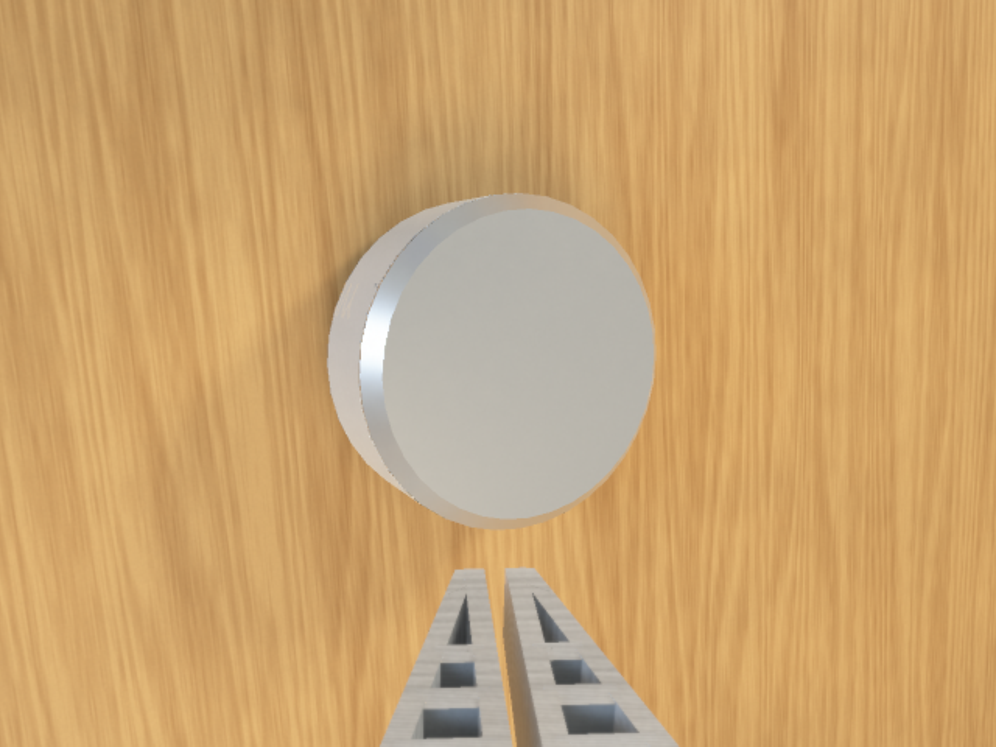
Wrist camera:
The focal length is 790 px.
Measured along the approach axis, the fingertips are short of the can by 88 mm.
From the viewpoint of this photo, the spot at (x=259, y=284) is 200 mm away.
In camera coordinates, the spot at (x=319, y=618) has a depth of 217 mm.
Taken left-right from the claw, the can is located 8 mm to the right.
